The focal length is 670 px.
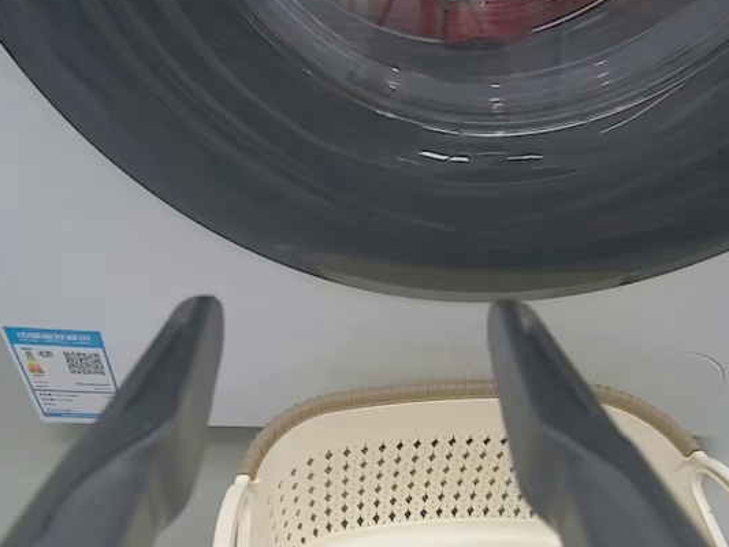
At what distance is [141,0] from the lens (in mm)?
262

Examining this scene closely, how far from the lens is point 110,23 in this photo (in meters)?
0.261

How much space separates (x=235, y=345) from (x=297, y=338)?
0.042 metres

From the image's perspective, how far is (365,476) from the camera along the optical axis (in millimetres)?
452

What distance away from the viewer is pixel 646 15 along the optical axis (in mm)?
324

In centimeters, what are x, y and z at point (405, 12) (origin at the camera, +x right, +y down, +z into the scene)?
(2.3, -14.6, 36.4)

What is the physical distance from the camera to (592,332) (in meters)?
0.443

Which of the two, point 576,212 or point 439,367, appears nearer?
point 576,212

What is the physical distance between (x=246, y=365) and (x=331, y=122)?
8.69 inches

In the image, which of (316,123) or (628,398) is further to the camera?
(628,398)

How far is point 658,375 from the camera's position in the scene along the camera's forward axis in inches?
18.84

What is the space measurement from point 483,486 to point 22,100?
0.375 meters

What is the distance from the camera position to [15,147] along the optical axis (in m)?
0.333

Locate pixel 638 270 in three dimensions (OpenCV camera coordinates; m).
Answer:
(0.138, -0.001, 0.337)

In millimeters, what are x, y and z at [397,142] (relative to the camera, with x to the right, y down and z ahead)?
(15, -60, 308)

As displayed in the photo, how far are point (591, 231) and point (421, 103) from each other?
0.341 ft

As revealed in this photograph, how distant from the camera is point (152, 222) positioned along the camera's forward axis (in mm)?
369

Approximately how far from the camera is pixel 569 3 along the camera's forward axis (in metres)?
0.347

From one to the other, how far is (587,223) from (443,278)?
0.248ft

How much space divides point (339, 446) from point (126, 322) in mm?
157

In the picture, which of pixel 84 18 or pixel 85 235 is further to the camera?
pixel 85 235
